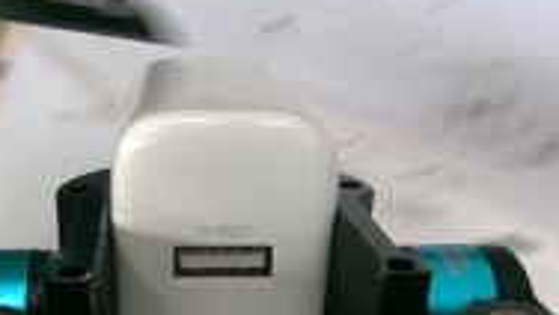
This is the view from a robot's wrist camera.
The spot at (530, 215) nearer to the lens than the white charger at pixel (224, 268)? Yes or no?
no
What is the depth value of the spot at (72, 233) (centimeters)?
8.8 cm
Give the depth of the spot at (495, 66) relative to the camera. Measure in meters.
0.328 m
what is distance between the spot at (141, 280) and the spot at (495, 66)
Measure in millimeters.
269 mm
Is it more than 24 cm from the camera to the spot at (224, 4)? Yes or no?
yes
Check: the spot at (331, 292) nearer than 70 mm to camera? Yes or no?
no
